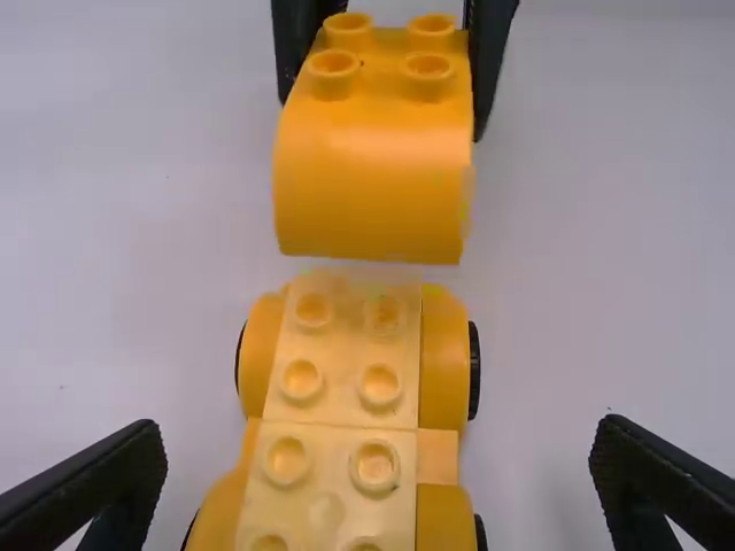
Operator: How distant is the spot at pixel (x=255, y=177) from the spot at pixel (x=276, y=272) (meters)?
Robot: ~0.053 meters
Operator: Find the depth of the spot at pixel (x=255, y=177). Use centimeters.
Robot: I'd estimate 19.0 centimeters.
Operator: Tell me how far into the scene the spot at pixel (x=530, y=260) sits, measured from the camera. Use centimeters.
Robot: 15.9 centimeters from the camera.
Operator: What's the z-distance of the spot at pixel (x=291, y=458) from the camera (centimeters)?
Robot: It's about 8.7 centimeters away.
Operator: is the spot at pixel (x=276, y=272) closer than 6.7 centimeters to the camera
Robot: no
